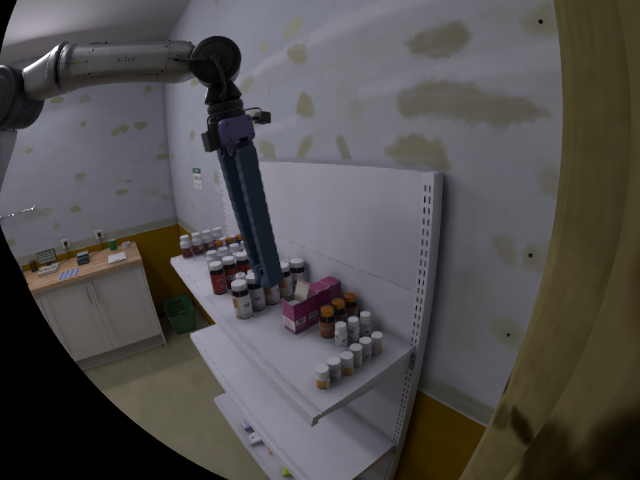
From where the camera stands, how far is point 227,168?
52.5cm

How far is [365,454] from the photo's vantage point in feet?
2.843

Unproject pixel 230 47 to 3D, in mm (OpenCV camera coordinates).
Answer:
(-141, -304, 398)

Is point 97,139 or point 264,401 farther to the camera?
point 97,139

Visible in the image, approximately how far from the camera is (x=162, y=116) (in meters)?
2.540

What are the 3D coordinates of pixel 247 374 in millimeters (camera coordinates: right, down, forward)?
(-337, 626, 1291)

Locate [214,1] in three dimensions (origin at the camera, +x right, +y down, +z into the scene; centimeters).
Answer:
(-60.9, -137.6, 129.8)

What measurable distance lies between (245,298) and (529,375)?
861 mm

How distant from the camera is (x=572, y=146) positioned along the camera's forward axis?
0.246 feet

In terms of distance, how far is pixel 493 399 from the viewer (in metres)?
0.615

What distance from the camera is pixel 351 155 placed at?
32.64 inches

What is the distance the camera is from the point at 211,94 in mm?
429

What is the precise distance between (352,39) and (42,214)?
9.713 feet

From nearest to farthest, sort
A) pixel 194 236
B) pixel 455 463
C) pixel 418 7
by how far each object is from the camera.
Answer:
pixel 418 7, pixel 455 463, pixel 194 236

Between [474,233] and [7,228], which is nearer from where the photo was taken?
[474,233]

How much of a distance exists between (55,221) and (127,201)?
2.549ft

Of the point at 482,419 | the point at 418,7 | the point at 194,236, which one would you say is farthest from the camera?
the point at 194,236

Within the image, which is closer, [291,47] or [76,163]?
[291,47]

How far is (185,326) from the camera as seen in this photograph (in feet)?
9.279

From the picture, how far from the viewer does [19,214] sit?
1.807 meters

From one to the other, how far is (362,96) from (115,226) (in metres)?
2.749

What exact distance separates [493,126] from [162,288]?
10.700 feet

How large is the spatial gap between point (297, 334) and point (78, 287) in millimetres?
2173
